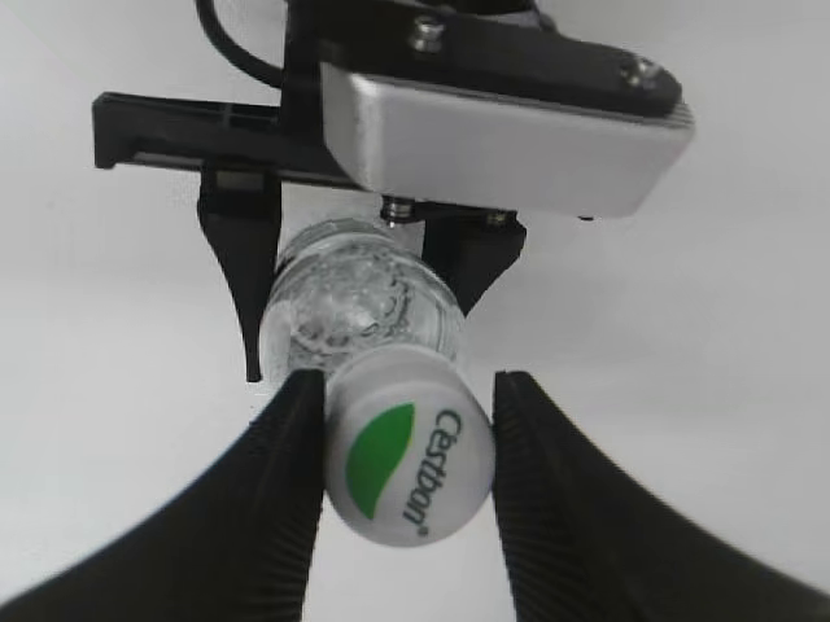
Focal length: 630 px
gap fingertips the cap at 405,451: 1.7 centimeters.
